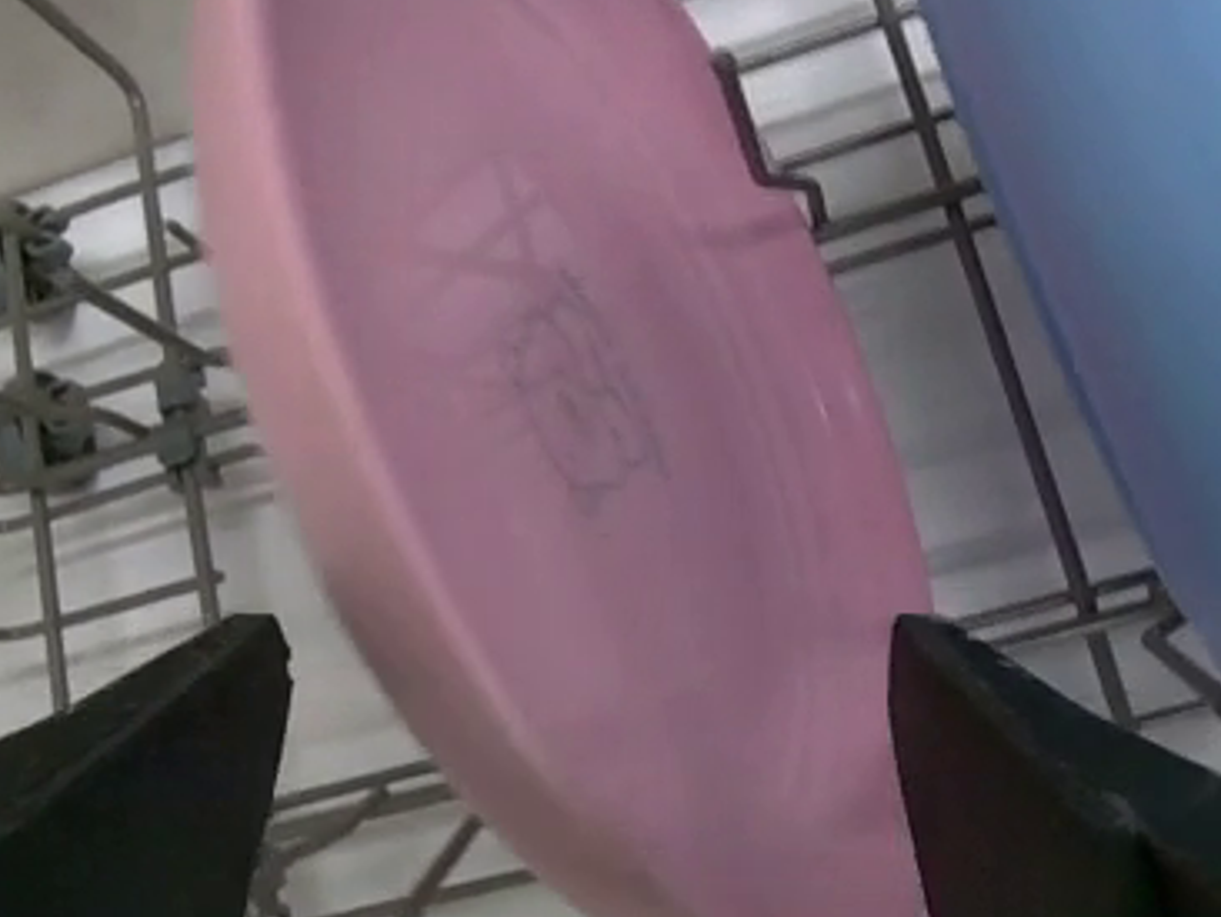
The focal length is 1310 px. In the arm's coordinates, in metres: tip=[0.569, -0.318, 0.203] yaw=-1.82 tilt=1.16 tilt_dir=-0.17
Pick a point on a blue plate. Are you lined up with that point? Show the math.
Blue plate: pixel (1135, 115)
Where the gripper would land if it went straight down: (746, 750)
Gap right in the picture ≈ 0.058 m
Gap up in the picture ≈ 0.039 m
Picture right, in the arm's axes = (cos(yaw), sin(yaw)) = (cos(-1.82), sin(-1.82)) = (-0.247, -0.969)
Picture up, in the arm's axes = (-sin(yaw), cos(yaw)) = (0.969, -0.247)
Move = gap right * picture right + gap up * picture up = 0.058 * (-0.247, -0.969) + 0.039 * (0.969, -0.247) = (0.023, -0.066) m
Target = tip + move = (0.569, -0.318) + (0.023, -0.066) = (0.592, -0.384) m
Distance to move = sqrt(0.023^2 + (-0.066)^2) = 0.070 m
Lined up (within 0.02 m)? 0.070 >= 0.02, so no
